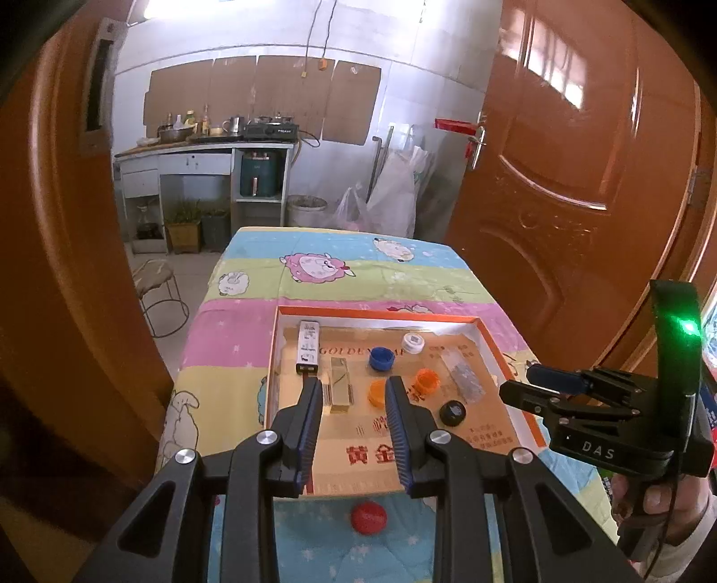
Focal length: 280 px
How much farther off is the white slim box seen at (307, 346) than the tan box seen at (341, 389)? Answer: About 1.8 inches
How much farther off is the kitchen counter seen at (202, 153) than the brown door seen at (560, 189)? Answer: About 26.4 inches
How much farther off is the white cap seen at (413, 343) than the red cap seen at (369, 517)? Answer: About 6.7 inches
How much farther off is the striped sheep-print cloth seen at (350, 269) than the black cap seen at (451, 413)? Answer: About 8.8 inches
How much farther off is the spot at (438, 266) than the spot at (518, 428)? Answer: About 12.0 inches
